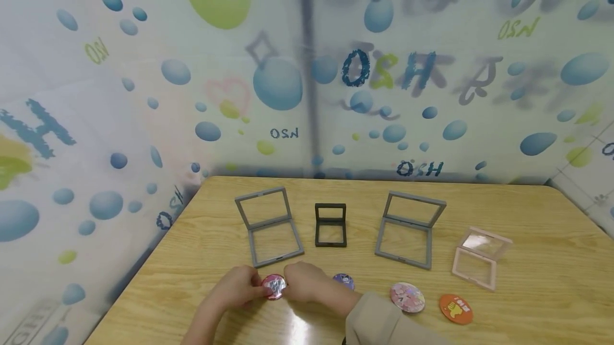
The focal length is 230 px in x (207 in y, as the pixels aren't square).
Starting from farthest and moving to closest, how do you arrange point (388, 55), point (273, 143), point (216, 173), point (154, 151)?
point (216, 173) → point (273, 143) → point (154, 151) → point (388, 55)

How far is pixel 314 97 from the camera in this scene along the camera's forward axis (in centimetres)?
55.3

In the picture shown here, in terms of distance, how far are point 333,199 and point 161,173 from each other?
1.400 feet

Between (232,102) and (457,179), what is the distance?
67.6 cm

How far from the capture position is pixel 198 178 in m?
0.674

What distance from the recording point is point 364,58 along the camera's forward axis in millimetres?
506

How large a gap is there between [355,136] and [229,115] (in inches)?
13.52

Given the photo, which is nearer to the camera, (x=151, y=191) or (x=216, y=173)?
(x=151, y=191)

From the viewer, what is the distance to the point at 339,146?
2.148ft

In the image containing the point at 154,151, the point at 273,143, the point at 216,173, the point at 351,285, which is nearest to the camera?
the point at 351,285

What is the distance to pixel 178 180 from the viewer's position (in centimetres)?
61.5

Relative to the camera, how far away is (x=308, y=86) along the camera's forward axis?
53.1cm

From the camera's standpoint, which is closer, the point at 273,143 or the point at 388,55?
the point at 388,55

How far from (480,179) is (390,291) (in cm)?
47.9

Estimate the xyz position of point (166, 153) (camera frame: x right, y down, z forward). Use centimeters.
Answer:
(-36.4, -5.3, 57.3)

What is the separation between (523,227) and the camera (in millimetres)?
516

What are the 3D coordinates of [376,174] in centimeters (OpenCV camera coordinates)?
(20.2, 1.0, 70.6)

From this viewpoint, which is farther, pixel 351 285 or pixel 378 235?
pixel 378 235

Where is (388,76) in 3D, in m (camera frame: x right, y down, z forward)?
(0.171, -0.237, 0.508)

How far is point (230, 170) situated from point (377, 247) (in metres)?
0.509

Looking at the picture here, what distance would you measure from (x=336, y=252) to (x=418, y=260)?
16.7 centimetres

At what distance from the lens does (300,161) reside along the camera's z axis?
69.4 cm

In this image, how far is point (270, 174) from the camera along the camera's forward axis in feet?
2.432
